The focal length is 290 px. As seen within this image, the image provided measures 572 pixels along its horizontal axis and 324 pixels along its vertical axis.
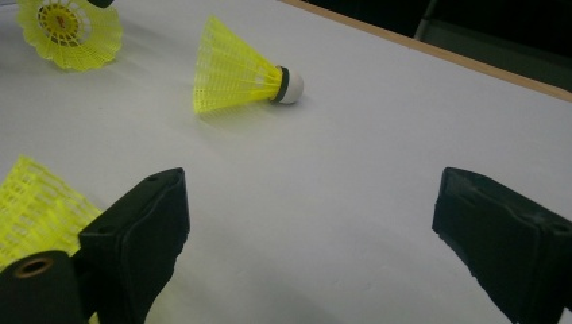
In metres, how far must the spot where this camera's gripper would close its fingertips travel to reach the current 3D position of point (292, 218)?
0.051

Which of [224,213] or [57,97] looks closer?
[224,213]

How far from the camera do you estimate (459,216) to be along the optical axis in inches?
3.28

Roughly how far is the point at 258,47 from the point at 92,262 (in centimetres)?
28.5

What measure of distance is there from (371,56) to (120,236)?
328mm

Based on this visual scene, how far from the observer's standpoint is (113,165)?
0.549 feet

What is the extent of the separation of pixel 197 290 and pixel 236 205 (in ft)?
0.157

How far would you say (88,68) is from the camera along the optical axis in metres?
0.235

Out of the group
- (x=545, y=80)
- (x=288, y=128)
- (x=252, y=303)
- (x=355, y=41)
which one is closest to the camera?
(x=252, y=303)

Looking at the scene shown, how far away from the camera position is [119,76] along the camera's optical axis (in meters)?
0.234

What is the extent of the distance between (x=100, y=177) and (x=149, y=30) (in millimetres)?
205

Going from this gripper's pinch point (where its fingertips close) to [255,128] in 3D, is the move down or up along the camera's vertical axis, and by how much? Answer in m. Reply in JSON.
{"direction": "up", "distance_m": 0.030}

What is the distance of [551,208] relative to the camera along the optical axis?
0.625ft

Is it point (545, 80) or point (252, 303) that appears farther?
point (545, 80)

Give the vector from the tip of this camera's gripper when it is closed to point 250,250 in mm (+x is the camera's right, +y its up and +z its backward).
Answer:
(-26, -36, -28)

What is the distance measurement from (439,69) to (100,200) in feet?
1.118

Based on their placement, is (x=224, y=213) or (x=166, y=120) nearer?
(x=224, y=213)

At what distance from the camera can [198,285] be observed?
125 mm

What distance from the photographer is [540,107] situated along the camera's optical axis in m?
0.292

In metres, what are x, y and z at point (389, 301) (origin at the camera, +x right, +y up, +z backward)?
(0.046, -0.063, -0.131)

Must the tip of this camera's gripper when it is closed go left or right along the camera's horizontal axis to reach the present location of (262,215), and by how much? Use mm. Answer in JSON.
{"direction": "left", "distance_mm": 21}

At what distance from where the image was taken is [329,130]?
8.59 inches

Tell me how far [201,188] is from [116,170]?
0.050 meters

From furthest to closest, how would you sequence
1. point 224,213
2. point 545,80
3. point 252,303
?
point 545,80, point 224,213, point 252,303

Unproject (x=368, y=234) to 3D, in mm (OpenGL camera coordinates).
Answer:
(44, -39, -156)

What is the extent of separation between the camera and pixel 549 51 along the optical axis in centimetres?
129.4

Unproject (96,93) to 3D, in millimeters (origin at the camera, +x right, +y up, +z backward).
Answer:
(-139, 50, -214)
